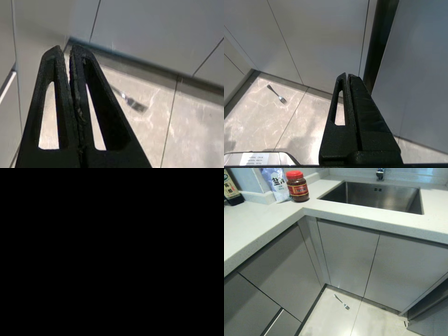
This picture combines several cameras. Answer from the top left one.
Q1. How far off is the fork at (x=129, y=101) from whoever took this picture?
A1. 102.7 cm

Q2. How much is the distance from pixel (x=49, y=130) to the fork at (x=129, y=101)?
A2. 27.6 cm

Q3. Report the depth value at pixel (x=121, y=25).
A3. 88.8 cm

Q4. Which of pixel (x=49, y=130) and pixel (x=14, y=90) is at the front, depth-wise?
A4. pixel (x=14, y=90)

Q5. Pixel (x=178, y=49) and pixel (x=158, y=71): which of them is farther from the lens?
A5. pixel (x=158, y=71)

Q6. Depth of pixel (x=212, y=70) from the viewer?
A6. 95.6 cm

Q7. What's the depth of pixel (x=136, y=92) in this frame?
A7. 104.7 cm

